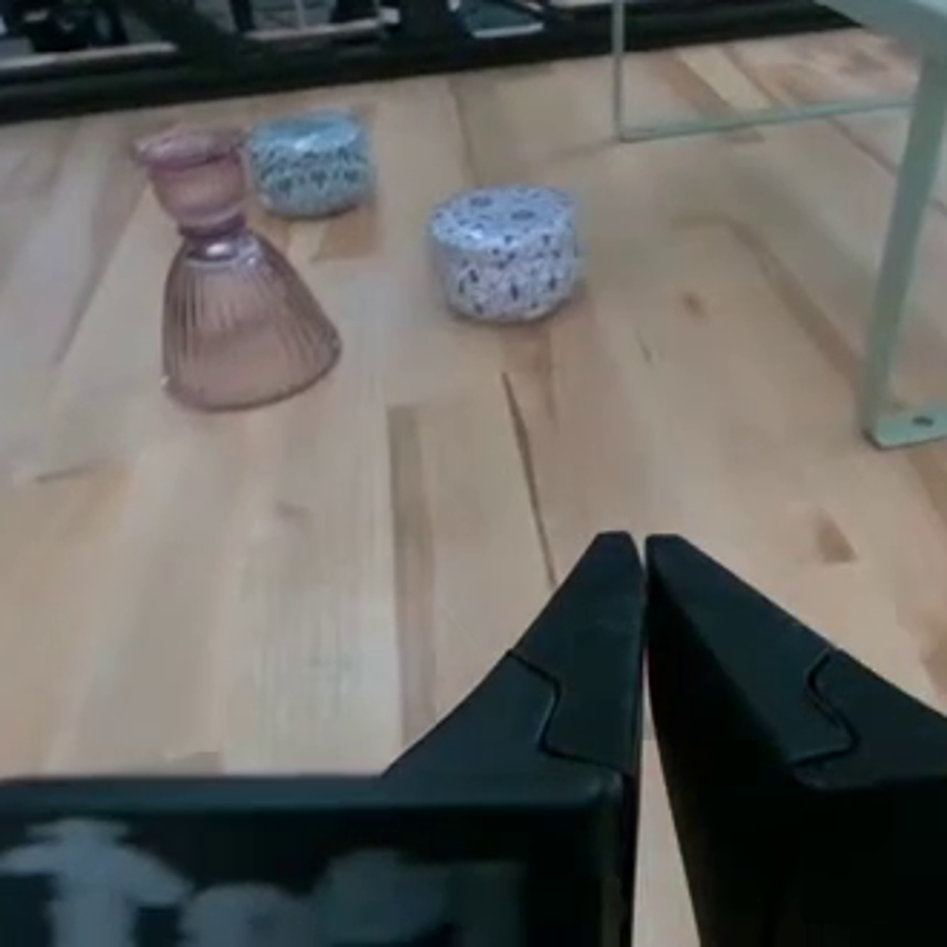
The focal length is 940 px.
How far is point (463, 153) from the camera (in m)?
0.544
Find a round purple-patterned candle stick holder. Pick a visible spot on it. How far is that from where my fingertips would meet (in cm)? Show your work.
Where the fingertips would meet: at (662, 585), depth ≈ 10.9 cm
Round purple-patterned candle stick holder: at (506, 242), depth ≈ 35.9 cm
Forward = object depth - fingertip depth = 35.9 - 10.9 = 25.0 cm
Right of the fingertips ≈ -3.5 cm
Down from the fingertips ≈ -8.9 cm
Straight-line distance = √(forward² + right² + down²) = √(25.0² + (-3.5)² + (-8.9)²) = 26.8 cm
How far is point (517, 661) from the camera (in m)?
0.074
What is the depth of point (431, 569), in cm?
27.5
